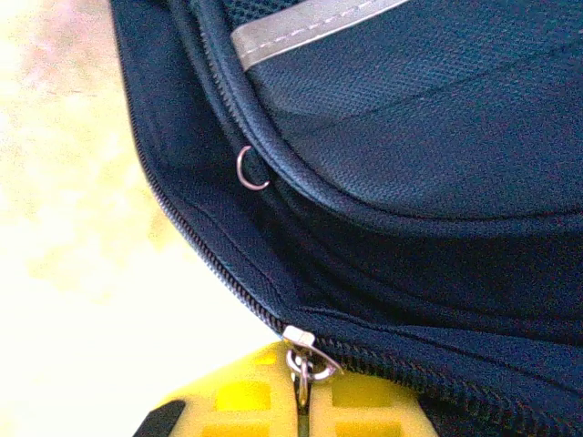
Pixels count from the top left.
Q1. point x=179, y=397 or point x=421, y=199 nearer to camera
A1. Point x=179, y=397.

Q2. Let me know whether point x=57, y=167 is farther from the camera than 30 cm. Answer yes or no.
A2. No.

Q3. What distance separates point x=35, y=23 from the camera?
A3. 18.7 cm.

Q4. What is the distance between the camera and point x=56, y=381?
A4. 17.0 cm.

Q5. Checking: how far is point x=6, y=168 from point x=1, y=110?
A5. 3.3 cm.

